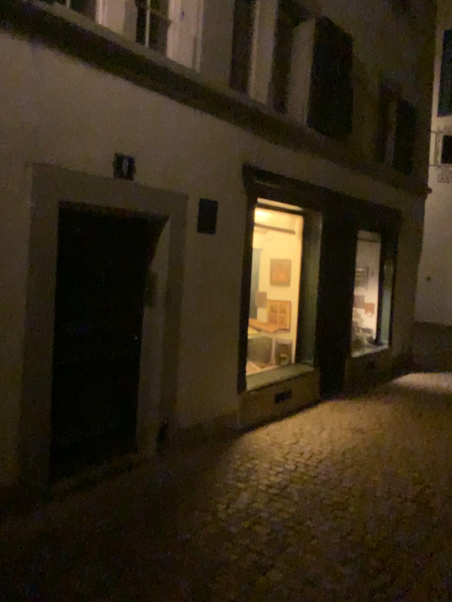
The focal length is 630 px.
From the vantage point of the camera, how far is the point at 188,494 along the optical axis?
170 inches

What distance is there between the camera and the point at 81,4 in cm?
384

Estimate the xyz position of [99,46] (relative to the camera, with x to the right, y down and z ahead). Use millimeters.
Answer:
(-795, -1597, 3848)

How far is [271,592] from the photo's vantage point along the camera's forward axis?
10.6 feet

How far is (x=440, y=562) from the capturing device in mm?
3721

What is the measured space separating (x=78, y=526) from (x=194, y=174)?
2.67 metres

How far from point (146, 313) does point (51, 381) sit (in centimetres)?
102

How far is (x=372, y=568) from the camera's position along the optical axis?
11.7 ft

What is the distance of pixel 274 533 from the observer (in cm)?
389

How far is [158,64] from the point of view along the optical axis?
437cm

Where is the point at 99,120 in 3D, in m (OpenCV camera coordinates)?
(-0.82, -1.17, 3.98)

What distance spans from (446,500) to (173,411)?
2.12m

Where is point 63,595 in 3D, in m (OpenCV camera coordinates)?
(-0.76, 1.38, 2.99)

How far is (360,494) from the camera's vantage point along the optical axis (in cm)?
463

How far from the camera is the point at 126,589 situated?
10.2ft
